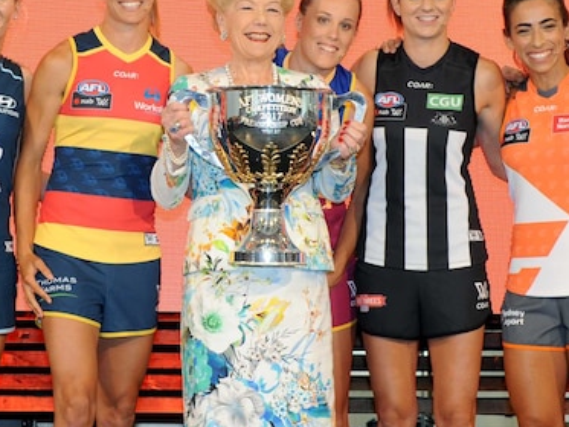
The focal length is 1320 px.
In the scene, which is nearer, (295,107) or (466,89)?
(295,107)

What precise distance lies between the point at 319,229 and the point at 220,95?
0.39m

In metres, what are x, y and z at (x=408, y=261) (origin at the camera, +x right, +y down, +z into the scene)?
(0.31, 0.12, 3.36)

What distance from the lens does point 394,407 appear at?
3362 mm

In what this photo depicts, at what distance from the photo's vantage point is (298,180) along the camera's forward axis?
9.49 ft

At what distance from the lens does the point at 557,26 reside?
3424 millimetres

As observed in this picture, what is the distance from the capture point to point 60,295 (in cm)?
313

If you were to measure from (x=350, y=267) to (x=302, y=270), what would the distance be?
21.6 inches

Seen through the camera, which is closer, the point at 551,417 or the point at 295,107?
the point at 295,107

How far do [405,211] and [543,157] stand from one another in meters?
0.37

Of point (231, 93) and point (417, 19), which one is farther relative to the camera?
point (417, 19)

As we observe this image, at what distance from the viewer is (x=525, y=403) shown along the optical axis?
3361 mm

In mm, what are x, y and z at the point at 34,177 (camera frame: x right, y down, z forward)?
(-620, -89, 3247)

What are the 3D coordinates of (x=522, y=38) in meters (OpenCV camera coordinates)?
(0.60, -0.44, 3.45)

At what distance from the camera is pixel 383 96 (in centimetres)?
343

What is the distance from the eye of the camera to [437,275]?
3.34 meters

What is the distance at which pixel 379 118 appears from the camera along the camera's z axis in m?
3.43

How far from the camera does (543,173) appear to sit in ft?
11.1

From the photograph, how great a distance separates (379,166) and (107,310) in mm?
796

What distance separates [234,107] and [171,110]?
5.9 inches

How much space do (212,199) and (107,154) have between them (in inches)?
14.7
